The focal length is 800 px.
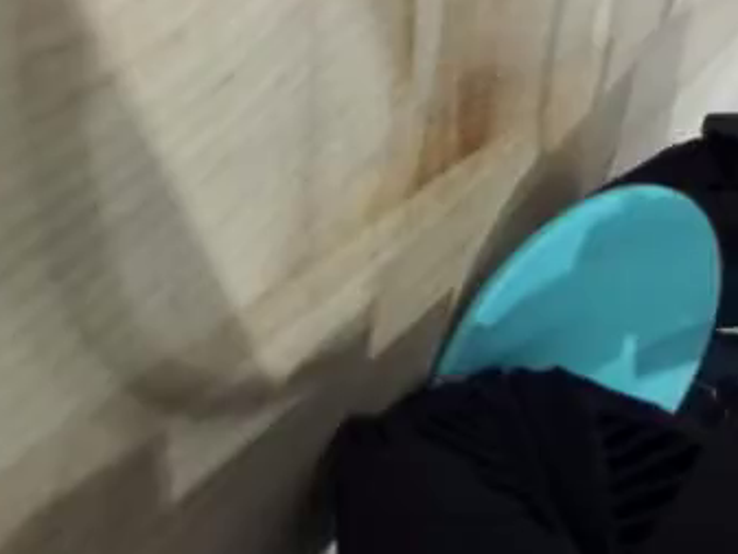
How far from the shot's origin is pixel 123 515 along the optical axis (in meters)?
0.10

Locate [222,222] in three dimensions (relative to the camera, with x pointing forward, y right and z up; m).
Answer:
(0.095, -0.018, 0.007)

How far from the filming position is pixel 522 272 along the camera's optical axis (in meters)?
0.20

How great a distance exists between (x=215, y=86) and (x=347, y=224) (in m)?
0.04

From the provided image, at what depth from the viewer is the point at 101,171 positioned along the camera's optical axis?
0.07 metres

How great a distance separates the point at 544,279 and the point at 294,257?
10.0 centimetres

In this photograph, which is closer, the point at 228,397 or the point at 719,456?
the point at 228,397

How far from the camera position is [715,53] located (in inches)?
17.89

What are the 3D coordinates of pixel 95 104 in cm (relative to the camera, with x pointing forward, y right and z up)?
(7.1, -2.5, 1.6)

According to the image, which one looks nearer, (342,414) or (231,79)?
(231,79)

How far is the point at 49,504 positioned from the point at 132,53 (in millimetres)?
48

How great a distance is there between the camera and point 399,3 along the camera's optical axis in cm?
11.6

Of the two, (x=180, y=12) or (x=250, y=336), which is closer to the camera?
(x=180, y=12)

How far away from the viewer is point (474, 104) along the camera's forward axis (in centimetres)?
15.6

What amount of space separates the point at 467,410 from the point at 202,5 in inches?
4.21

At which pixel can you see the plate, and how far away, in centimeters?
(601, 307), 21.4 centimeters

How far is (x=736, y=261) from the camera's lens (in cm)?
27.5

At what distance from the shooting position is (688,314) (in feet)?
0.74
